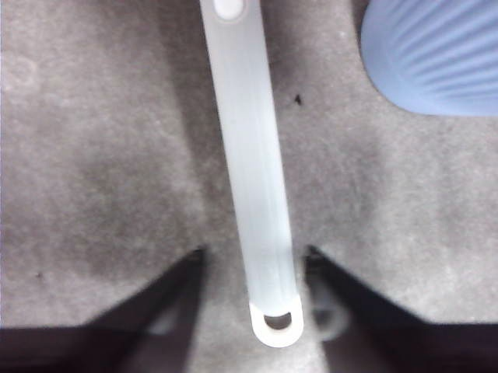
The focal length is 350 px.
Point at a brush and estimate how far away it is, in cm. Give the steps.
Position in the image: (253, 172)
Endpoints: (229, 175), (282, 168)
Span in the image = √((282 − 229)² + (175 − 168)²) = 53 px
True span ≈ 1.9 cm
Distance = focal length × true span ÷ span in the image = 350 × 1.9 ÷ 53 = 12.5 cm
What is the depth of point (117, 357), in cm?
6.7
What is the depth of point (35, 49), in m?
0.129
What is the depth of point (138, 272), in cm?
13.6
